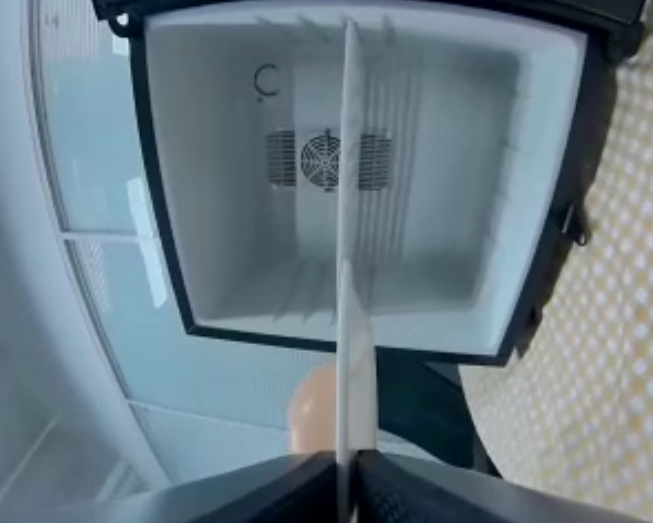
(1) depth from camera for the egg at x=308, y=402
Give it in inches. Tell me briefly.
Solution: The egg at x=308, y=402 is at a depth of 5.6 in.
(2) Tell me how far into the scene the spot at pixel x=319, y=404 sits, measured from the camera. Give it in inches. Tell me briefly.
Solution: Looking through the camera, the spot at pixel x=319, y=404 is about 5.6 in away.
(3) is the spot at pixel x=56, y=439 nearer to camera compared to the spot at pixel x=151, y=318
(Y/N)
Solution: N
